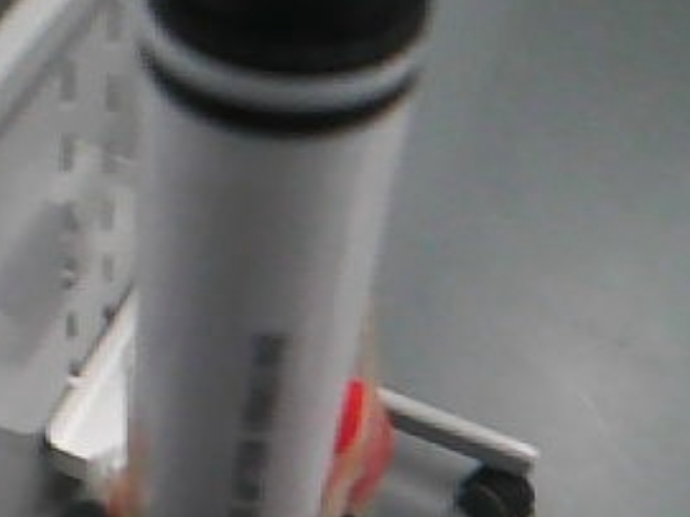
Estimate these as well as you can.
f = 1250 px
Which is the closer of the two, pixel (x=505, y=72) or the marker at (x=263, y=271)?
The marker at (x=263, y=271).
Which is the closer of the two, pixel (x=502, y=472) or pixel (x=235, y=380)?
Pixel (x=235, y=380).
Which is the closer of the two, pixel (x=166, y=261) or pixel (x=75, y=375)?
Pixel (x=166, y=261).
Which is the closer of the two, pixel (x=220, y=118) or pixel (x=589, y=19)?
Pixel (x=220, y=118).
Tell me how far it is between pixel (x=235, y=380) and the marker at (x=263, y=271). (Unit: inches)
0.4 inches.
